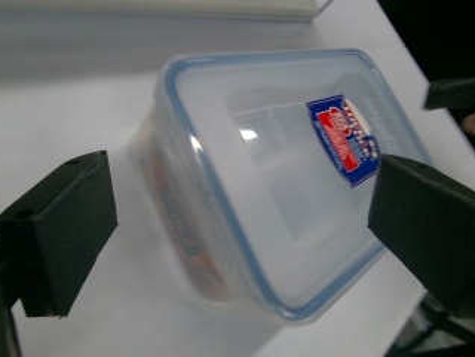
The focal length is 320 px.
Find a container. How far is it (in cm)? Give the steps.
Position in the image: (272, 127)
Edge pixels: (228, 55), (345, 291)
Size in pixels = √((345 − 228)² + (291 − 55)²) = 263 px
Physical size ≈ 12.3 cm
Depth = focal length × physical size ÷ size in pixels = 320 × 12.3 ÷ 263 = 15.0 cm
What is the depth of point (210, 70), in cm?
14.9
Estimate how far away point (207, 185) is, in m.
0.128
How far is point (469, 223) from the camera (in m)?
0.071
